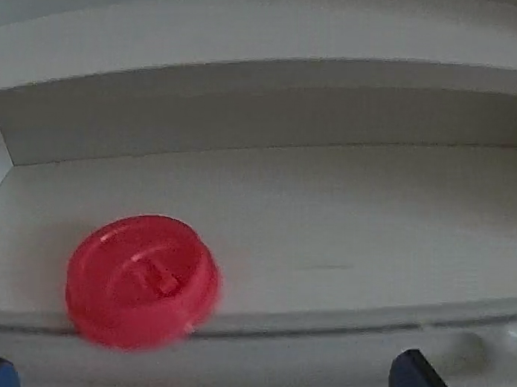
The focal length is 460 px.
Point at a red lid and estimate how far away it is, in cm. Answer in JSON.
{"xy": [143, 279], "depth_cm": 22.8}
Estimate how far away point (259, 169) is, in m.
0.327
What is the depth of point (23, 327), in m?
0.240
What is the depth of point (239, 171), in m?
0.329
